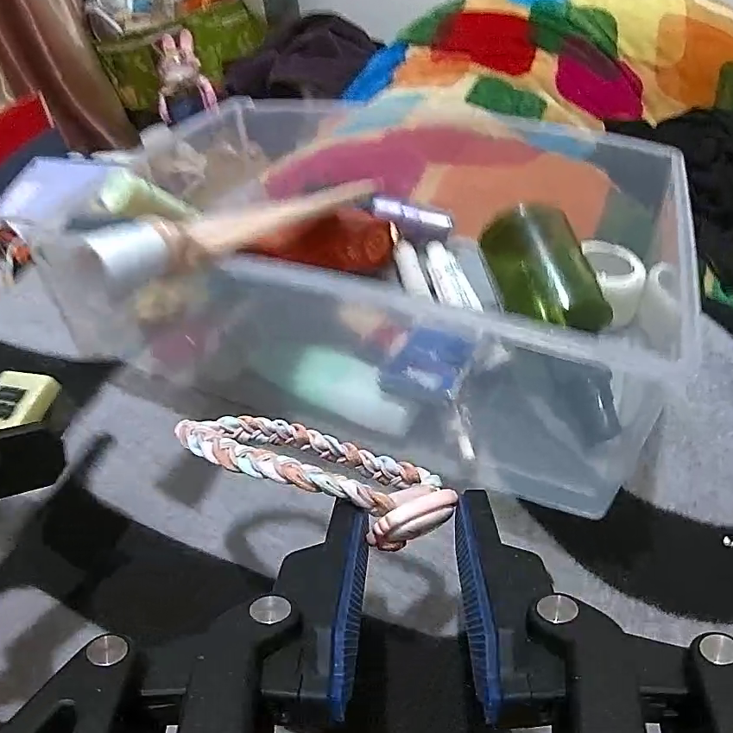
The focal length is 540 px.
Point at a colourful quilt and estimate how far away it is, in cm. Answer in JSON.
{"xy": [580, 51], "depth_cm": 64.6}
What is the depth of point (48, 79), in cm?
130.1
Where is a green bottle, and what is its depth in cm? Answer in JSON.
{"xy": [533, 254], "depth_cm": 19.7}
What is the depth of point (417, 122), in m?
0.250
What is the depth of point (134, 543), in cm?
16.2
